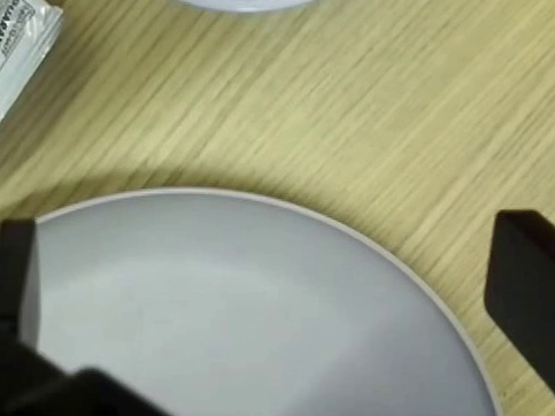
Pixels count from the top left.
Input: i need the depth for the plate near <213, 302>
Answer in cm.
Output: 33.2 centimetres
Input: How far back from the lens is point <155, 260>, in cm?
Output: 32.3 centimetres
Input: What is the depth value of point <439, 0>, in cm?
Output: 32.7 centimetres
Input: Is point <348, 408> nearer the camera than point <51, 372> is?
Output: No
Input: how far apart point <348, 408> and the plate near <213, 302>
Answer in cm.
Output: 7.1 centimetres
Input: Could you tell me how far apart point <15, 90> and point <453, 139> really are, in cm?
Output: 16.7 centimetres
